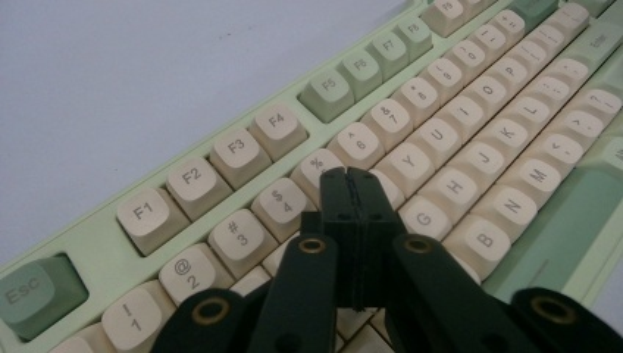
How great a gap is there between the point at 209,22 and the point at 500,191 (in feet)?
0.68

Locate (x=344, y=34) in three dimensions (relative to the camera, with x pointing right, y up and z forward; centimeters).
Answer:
(2.2, 9.4, 21.1)

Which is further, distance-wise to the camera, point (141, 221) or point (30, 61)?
point (30, 61)

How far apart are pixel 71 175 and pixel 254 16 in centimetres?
15.1

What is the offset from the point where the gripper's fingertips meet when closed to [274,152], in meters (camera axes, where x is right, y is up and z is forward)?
(-0.024, 0.017, 0.011)

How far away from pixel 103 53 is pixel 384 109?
186 mm

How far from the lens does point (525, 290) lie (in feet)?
0.19

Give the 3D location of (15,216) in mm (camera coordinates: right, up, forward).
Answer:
(-137, -18, 147)

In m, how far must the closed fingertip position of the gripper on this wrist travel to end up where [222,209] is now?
0.04

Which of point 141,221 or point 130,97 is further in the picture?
point 130,97

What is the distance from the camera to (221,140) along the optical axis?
0.12 metres

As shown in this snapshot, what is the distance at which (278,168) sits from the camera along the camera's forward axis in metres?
0.12

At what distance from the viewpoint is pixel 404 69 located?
0.499 ft

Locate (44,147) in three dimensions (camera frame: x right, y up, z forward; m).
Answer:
(-0.140, 0.015, 0.166)

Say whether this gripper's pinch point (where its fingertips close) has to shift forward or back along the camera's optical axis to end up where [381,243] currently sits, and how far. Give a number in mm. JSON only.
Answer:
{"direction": "back", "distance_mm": 40}

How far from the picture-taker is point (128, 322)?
9.2 cm

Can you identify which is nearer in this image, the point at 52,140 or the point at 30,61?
the point at 52,140

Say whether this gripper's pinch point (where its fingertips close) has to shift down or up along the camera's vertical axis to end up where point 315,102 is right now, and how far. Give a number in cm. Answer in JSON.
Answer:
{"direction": "up", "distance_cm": 3.9}

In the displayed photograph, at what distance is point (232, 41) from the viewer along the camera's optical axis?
20.8 centimetres

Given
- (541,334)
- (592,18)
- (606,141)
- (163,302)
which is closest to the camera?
(541,334)

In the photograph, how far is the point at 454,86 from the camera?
5.62 inches

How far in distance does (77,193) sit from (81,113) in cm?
5.3

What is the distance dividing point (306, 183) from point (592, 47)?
6.45 inches

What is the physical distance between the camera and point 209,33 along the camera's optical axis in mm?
213

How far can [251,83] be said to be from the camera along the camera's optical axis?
18.9 cm

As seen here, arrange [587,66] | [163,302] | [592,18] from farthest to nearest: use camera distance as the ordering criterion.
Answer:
[592,18], [587,66], [163,302]

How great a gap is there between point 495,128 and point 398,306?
0.331 ft
